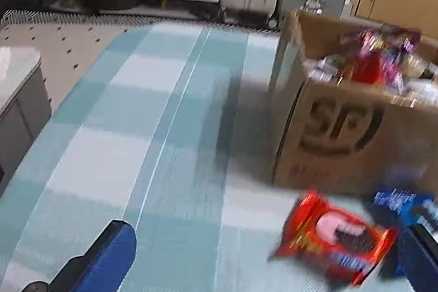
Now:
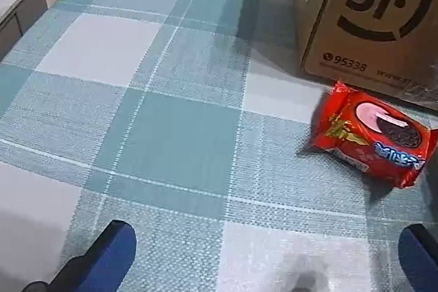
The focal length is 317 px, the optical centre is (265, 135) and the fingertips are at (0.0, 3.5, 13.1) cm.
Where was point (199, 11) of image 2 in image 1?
[183, 121]
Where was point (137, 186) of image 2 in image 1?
out of view
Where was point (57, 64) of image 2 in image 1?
[63, 181]
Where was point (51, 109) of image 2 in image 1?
[62, 224]
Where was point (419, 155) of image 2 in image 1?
[370, 259]
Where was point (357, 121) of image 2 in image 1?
[317, 234]
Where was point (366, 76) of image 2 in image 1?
[330, 182]
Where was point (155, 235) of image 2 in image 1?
out of view
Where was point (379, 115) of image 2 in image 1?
[337, 226]
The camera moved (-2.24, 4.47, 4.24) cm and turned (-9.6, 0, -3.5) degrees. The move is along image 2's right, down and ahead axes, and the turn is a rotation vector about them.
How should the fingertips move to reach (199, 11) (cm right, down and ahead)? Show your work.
Match in image 1: (183, 121)
Lens distortion: too large to triangulate
Estimated depth: about 28.1 cm
Right of the camera: about -6.3 cm
Down from the camera: about -11.8 cm
Offset = (right, down, depth) - fingertips = (-6.3, -11.8, 28.1) - (0.0, 3.5, 13.1) = (-6.3, -15.3, 15.0) cm
Between the fingers? no
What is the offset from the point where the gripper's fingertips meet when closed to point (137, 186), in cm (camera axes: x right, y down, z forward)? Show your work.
Match in image 1: out of view, so can't triangulate
Estimated depth: about 16.3 cm
Right of the camera: about -7.1 cm
Down from the camera: about 2.9 cm
Offset = (right, down, depth) - fingertips = (-7.1, 2.9, 16.3) - (0.0, 3.5, 13.1) = (-7.1, -0.6, 3.2) cm
Between the fingers? no
